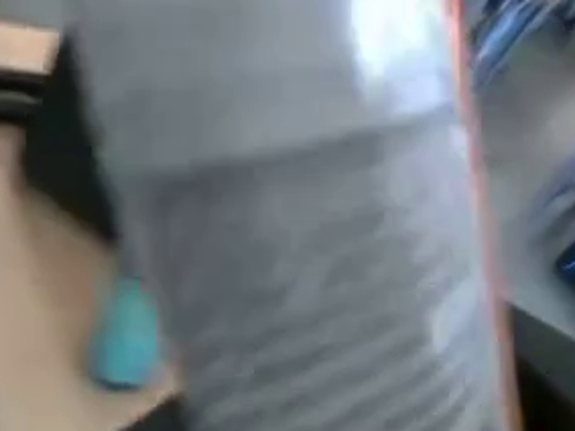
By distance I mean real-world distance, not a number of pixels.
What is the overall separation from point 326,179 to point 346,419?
0.064ft

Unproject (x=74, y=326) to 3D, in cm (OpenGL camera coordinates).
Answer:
(-18.6, -9.7, -58.5)

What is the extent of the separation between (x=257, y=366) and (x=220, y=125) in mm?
19

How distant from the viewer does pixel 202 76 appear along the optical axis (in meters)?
0.05

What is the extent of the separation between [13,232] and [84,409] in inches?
7.55

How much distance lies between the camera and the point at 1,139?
2.329 ft

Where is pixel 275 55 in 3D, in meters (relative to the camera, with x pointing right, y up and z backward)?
(-0.001, 0.012, -0.052)

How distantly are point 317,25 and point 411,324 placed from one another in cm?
2.6

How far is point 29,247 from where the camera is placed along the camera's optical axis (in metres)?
0.62

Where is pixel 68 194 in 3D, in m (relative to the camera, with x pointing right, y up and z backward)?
(-0.213, 0.021, -0.655)

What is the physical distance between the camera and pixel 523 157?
393.9 cm

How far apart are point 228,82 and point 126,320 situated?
0.48 m

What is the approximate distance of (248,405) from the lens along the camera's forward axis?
53mm

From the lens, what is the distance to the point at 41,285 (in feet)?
1.97

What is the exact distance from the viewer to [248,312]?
0.172ft

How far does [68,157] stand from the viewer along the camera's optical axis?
633 mm

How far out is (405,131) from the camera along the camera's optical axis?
0.06m
